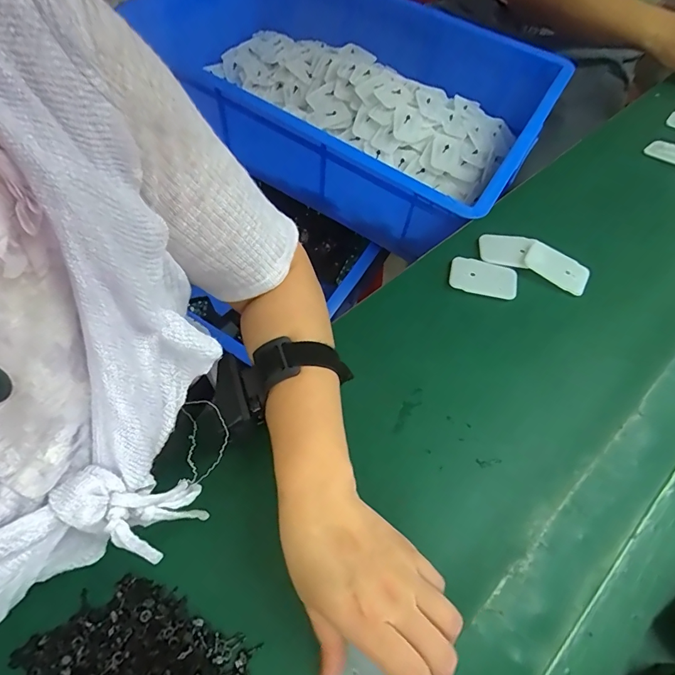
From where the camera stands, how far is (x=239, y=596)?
0.29m

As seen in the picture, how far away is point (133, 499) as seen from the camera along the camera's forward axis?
21.0 cm

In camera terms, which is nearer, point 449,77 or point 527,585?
point 527,585

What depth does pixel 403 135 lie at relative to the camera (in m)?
0.63

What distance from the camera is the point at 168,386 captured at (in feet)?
0.78

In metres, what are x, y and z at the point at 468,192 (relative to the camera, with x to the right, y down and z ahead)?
(0.200, -0.221, 0.633)

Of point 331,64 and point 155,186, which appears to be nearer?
point 155,186

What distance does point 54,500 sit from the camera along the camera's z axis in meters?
0.19

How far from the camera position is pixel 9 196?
0.509ft

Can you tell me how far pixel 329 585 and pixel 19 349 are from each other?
20.2 cm

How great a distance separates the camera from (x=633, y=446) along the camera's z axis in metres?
0.35

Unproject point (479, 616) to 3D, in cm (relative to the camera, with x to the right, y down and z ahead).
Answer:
(9.9, 19.4, 29.2)

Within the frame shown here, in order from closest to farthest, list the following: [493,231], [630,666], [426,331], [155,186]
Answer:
[155,186]
[630,666]
[426,331]
[493,231]

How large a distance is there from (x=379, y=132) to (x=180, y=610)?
0.63 metres

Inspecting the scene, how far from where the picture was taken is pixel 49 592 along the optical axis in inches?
11.84

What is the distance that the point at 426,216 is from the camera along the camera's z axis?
539 millimetres

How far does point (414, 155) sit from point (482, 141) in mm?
115

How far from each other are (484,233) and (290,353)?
0.938 feet

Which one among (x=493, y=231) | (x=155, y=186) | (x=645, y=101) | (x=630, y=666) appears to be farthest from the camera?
(x=645, y=101)

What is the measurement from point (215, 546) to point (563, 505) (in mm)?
267

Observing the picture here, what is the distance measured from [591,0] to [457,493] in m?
0.79

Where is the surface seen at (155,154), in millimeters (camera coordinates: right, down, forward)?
(-93, -94, 212)

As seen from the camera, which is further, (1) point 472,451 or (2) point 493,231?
(2) point 493,231
